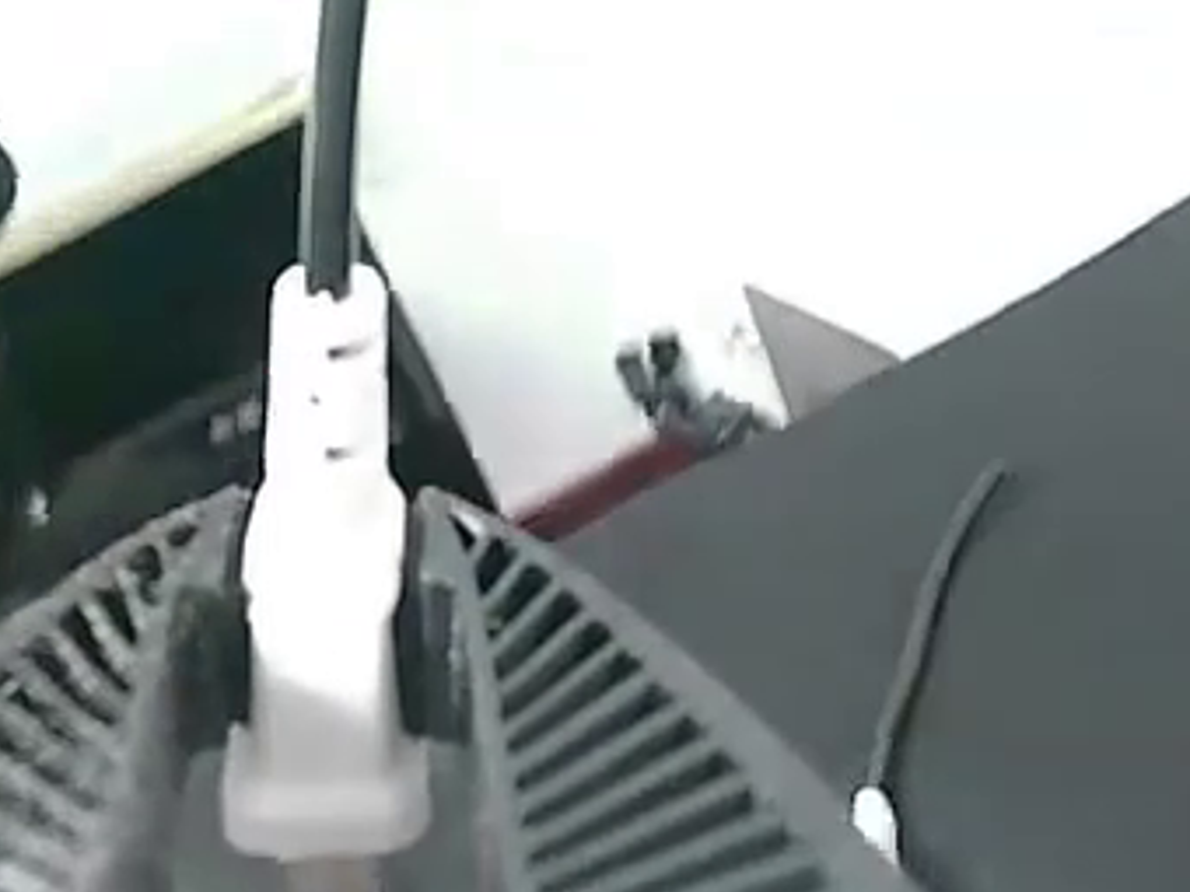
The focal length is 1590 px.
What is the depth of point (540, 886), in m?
0.084
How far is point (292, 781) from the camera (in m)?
0.122
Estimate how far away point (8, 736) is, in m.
0.093
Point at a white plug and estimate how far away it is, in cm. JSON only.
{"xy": [323, 778], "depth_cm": 12.2}
